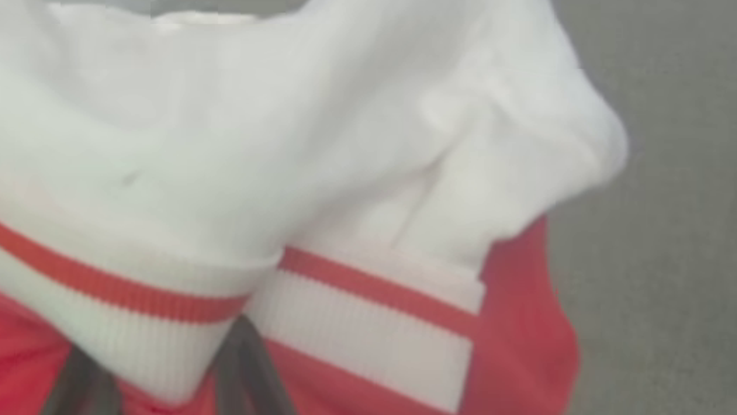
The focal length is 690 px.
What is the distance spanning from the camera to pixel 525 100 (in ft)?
0.428

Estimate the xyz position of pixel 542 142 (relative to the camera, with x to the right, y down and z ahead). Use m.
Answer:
(0.028, -0.010, 0.126)

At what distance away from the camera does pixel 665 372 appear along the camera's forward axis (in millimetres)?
293

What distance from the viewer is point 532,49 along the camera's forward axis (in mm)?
133

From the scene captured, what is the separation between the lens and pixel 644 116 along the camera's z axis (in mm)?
405

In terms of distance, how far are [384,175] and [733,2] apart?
1.462 feet

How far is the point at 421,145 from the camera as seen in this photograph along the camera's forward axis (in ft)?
0.374

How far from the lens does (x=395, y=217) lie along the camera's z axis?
4.36 inches

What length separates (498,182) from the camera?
116 millimetres

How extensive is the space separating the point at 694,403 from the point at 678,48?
237mm

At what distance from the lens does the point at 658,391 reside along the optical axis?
0.937ft

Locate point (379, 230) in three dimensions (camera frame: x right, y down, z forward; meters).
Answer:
(0.001, 0.003, 0.109)

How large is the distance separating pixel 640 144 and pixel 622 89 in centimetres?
4.5

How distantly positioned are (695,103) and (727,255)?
0.348 feet

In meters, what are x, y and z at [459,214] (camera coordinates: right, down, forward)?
(0.013, 0.001, 0.112)

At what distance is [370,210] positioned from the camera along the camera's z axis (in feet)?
0.355
